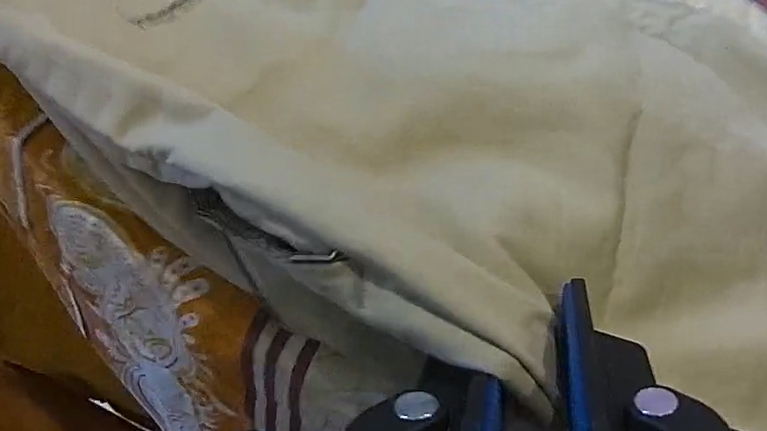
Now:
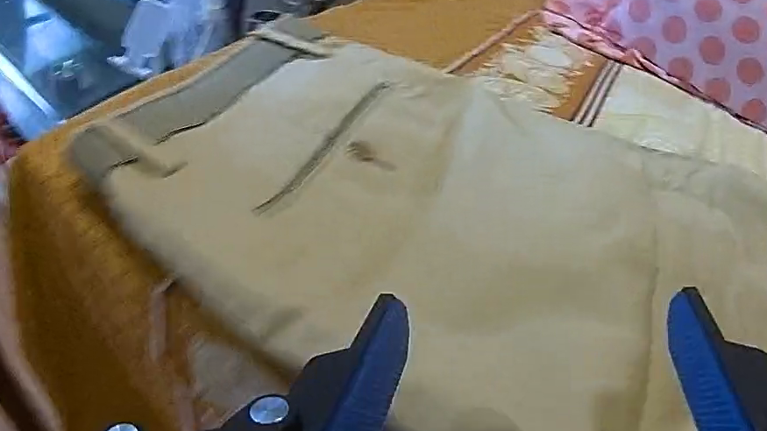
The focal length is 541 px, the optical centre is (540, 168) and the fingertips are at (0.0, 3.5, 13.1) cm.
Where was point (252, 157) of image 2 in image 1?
out of view
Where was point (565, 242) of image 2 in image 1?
[524, 71]
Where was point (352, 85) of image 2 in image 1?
out of view
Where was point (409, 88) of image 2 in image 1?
out of view
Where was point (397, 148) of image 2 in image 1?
out of view
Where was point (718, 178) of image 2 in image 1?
[706, 28]
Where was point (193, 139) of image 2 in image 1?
out of view
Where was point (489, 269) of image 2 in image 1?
[423, 92]
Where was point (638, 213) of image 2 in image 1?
[613, 51]
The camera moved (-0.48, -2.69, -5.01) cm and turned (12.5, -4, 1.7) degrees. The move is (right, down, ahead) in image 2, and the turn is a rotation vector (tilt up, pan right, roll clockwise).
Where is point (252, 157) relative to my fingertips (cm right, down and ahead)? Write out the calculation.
Match in image 1: out of view, so can't triangulate
Estimated depth ~ 21.6 cm
Right of the camera ~ -12.8 cm
Down from the camera ~ -0.5 cm
From the fingertips = (right, down, depth) - fingertips = (-12.8, -0.5, 21.6) - (0.0, 3.5, 13.1) = (-12.8, -4.0, 8.5) cm
Between the fingers? no
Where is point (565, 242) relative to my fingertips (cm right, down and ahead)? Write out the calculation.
Match in image 1: (524, 71)
Lens distortion: small
Corrected for the turn = (524, 71) rotated by (-12.5, 4, -1.7) degrees = (561, 190)
Disparity in y = 190 - 242 = -52 px
Pixels from centre = 190 - 168 = 22 px
Depth = (focal length * move down - pixels from centre * move ahead) / disparity = (541 * (-2.69) - 22 * (-5.01)) / (-52) = (-1455.29 - (-110.22)) / (-52) = -1345.07 / (-52) = 25.9 cm
Right of the camera = (x - centre x) * depth / focal length = (565 - 540) * 25.9 / 541 = 1.2 cm
Down from the camera = (y - centre y) * depth / focal length = (242 - 168) * 25.9 / 541 = 3.5 cm
From the fingertips = (right, down, depth) - fingertips = (1.2, 3.5, 25.9) - (0.0, 3.5, 13.1) = (1.2, 0.0, 12.8) cm
Between the fingers? no
